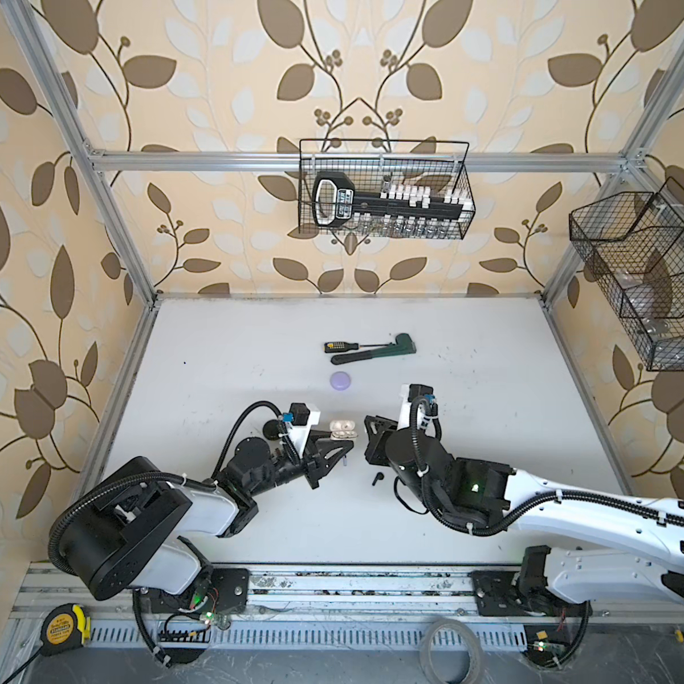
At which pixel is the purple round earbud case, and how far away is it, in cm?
(340, 380), 104.0 cm
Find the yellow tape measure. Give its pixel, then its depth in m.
(65, 628), 0.694 m
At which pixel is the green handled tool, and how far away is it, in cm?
(347, 352), 109.1 cm
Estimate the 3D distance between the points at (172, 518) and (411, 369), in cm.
73.3
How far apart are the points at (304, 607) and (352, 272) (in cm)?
82.0
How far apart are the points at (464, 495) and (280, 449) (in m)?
0.32
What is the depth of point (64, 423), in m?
0.89
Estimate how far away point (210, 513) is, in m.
0.59
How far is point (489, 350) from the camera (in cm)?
110.6
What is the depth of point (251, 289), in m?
1.25
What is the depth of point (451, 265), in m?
1.18
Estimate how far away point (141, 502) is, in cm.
50.7
